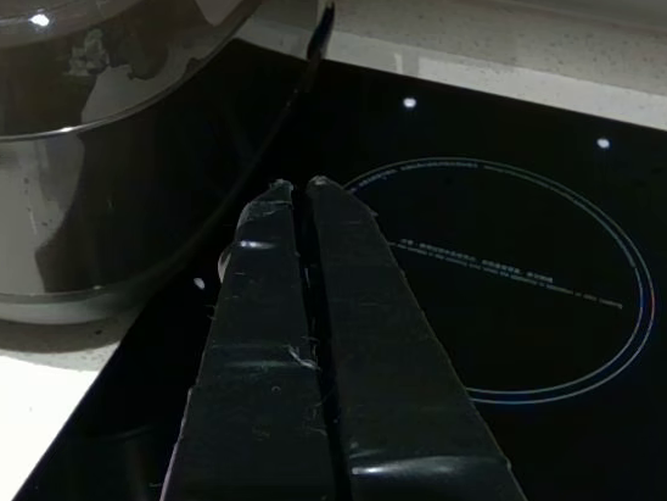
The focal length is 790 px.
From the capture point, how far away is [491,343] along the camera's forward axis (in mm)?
422

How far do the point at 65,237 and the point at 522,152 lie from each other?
32.5 centimetres

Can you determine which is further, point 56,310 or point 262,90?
point 262,90

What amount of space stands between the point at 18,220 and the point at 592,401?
28.6 cm

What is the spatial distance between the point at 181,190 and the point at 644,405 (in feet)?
0.818

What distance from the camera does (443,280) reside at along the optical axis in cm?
45.1

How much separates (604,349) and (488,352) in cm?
6.2

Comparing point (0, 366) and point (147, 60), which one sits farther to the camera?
point (0, 366)

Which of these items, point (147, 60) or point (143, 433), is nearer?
point (147, 60)

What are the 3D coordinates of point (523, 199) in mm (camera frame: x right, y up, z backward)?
(117, 31, -506)

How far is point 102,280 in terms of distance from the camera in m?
0.350

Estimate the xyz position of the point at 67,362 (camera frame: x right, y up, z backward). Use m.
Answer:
(-0.138, -0.059, -0.392)

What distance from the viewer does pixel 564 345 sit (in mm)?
425

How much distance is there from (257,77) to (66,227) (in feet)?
0.443

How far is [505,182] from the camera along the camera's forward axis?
0.516 m

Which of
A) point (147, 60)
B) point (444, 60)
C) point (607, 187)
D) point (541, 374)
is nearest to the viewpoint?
point (147, 60)

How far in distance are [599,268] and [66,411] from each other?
1.001 ft

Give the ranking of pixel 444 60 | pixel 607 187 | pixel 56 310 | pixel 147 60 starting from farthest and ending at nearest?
pixel 444 60
pixel 607 187
pixel 56 310
pixel 147 60

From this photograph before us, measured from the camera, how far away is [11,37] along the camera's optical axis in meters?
0.266

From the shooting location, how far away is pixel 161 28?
0.300m

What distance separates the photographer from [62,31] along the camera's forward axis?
270 millimetres

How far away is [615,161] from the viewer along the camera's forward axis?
0.538 m

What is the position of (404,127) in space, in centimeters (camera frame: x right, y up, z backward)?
(4.7, 8.4, -55.0)
